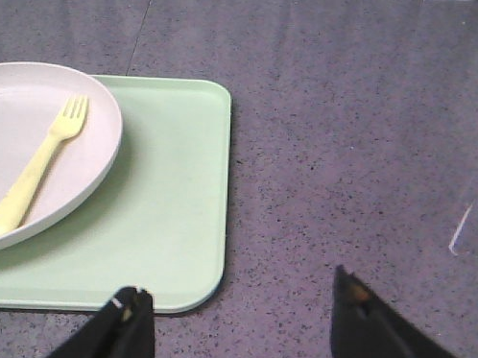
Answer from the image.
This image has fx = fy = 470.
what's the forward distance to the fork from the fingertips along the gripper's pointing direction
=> Looks like 27.1 centimeters.
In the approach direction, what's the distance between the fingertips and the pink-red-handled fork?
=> I can't answer that: there isn't a pink-red-handled fork in the photo.
